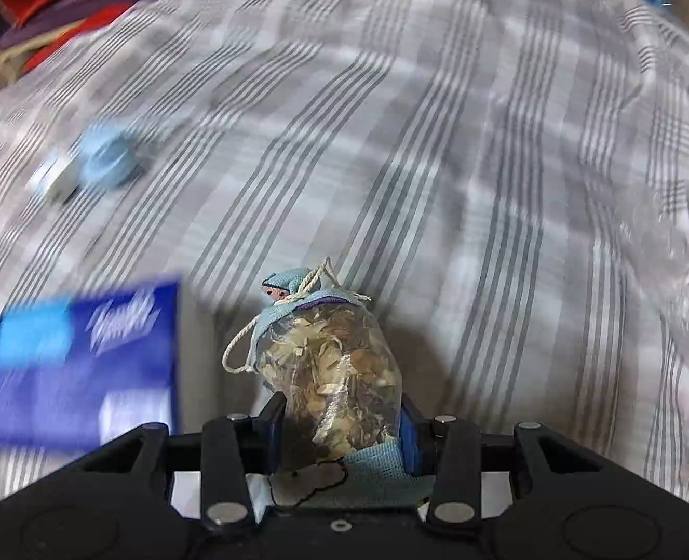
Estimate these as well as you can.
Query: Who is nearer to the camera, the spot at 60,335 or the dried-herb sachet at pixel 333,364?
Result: the dried-herb sachet at pixel 333,364
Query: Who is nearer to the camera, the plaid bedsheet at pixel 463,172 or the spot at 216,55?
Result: the plaid bedsheet at pixel 463,172
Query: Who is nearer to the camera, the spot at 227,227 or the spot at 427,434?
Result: the spot at 427,434
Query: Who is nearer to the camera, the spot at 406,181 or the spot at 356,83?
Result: the spot at 406,181
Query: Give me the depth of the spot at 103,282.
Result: 25.8 cm
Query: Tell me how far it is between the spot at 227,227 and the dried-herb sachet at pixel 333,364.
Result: 18.2 cm
